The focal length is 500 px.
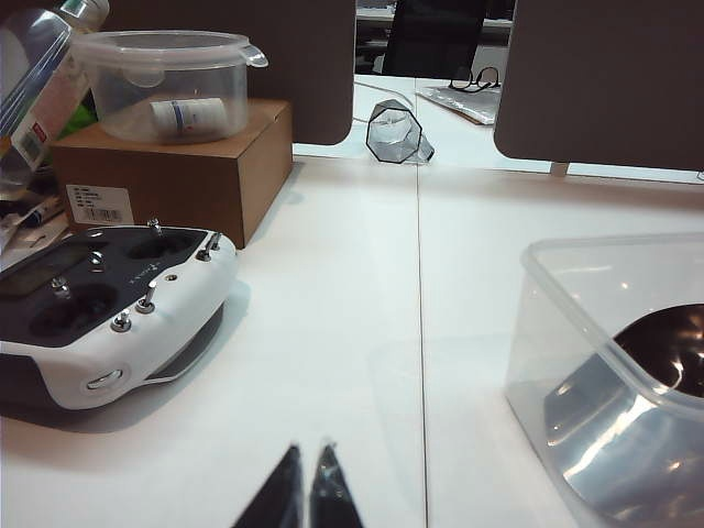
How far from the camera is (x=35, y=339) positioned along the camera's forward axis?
0.883 ft

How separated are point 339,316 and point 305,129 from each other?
1.298 ft

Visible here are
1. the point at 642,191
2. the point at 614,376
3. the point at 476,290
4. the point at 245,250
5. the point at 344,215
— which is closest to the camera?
the point at 614,376

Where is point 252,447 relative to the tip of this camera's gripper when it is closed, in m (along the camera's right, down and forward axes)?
(-0.053, 0.066, 0.192)

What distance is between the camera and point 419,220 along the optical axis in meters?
0.566

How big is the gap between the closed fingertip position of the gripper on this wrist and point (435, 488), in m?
0.199

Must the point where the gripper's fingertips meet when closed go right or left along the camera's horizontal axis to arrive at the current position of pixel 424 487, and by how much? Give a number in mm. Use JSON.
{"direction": "right", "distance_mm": 43}

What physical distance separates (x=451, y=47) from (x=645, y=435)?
2.273 m

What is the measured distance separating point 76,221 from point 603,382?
476 mm

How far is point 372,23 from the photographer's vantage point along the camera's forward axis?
2.691 meters

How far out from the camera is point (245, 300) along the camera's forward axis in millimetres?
413

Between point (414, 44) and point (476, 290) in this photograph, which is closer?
point (476, 290)

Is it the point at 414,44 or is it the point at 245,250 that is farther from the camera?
the point at 414,44

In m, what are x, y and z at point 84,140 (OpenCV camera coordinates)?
(-0.255, -0.115, 0.461)

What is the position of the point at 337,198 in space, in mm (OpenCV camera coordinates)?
(-30, -82, 613)

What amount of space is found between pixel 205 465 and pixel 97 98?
36.0 centimetres

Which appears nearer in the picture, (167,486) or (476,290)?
(167,486)

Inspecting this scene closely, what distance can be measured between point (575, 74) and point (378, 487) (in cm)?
58.0

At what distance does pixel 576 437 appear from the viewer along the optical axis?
0.266 m

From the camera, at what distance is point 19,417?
0.296m

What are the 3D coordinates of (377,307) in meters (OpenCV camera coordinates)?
(0.014, 0.035, 0.415)

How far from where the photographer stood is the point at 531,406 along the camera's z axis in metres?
0.307

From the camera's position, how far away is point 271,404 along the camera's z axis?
1.034ft

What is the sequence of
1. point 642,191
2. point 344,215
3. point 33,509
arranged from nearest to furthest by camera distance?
point 33,509
point 344,215
point 642,191

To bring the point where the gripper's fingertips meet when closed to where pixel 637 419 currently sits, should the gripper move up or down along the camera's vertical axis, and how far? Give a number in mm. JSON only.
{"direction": "down", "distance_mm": 31}

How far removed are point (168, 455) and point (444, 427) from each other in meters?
0.161

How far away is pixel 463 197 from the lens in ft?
2.079
